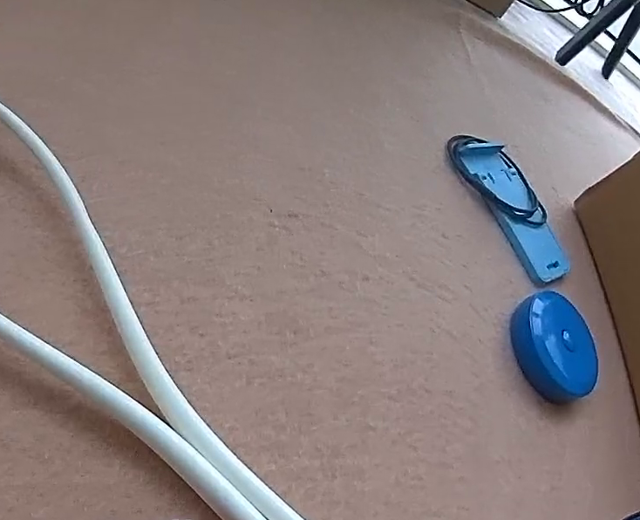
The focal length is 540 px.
line length the spot at pixel (393, 79) to the spot at pixel (125, 461) (inches) = 8.9
the spot at pixel (10, 133) camera range (inches) = 5.9
d(the white two-armed massager at (118, 297), the spot at pixel (131, 298)) (inches) = 0.4
